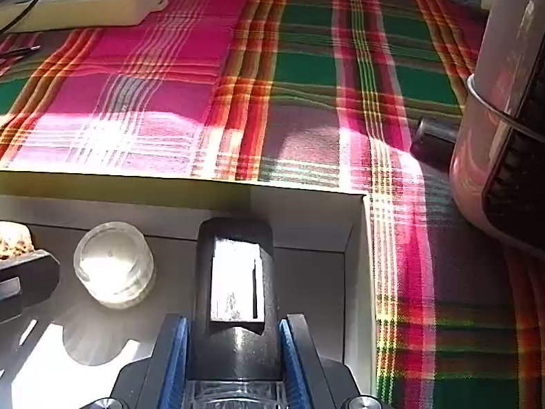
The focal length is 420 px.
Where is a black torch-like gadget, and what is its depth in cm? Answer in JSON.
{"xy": [233, 363], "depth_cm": 10.1}
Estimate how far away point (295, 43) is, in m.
0.258
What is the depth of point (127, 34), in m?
0.277
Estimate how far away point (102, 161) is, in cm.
19.8
